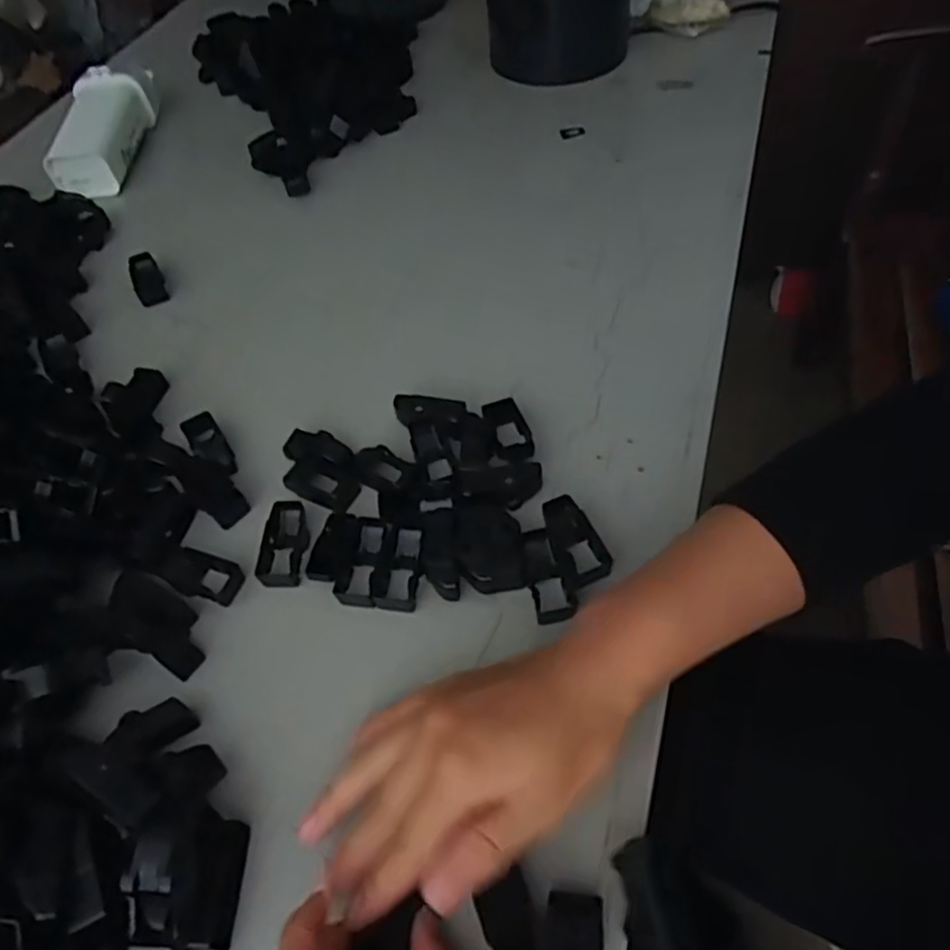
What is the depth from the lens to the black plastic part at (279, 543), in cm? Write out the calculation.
Edge pixels: (295, 500), (274, 587)
Real size parallel to the image plane ≈ 5.3 cm
Size in the image = sqrt((295 - 274)^2 + (587 - 500)^2) = 89 px
Focal length ≈ 710 px
Depth = focal length * real size / size in the image = 710 * 5.3 / 89 = 42.3 cm
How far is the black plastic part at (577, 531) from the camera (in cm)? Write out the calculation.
Edge pixels: (552, 499), (595, 582)
Real size parallel to the image plane ≈ 5.2 cm
Size in the image = sqrt((595 - 552)^2 + (582 - 499)^2) = 93 px
Depth = focal length * real size / size in the image = 710 * 5.2 / 93 = 39.7 cm
